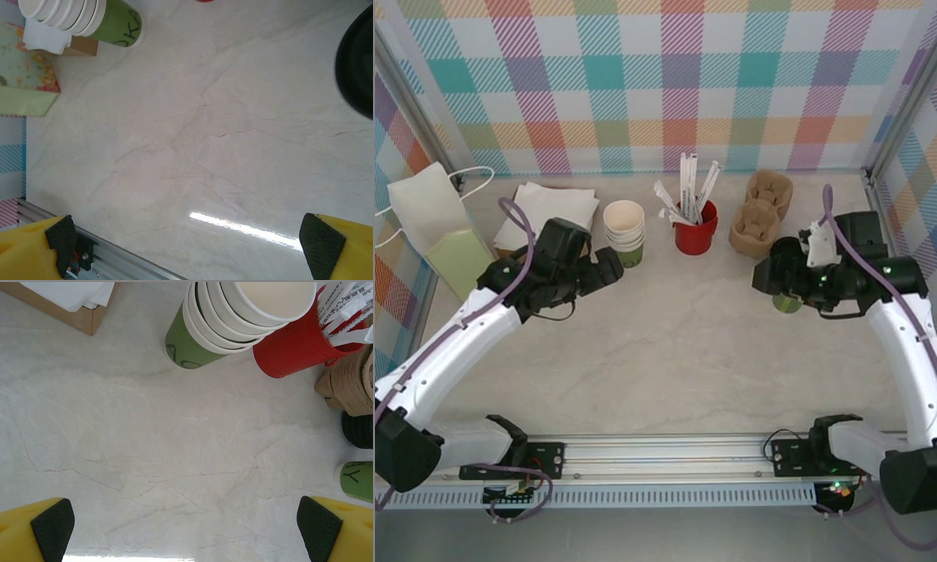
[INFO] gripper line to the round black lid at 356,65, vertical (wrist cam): Up by 5.2 centimetres
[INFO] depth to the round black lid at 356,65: 14.5 centimetres
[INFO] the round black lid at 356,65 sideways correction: Right by 10.9 centimetres
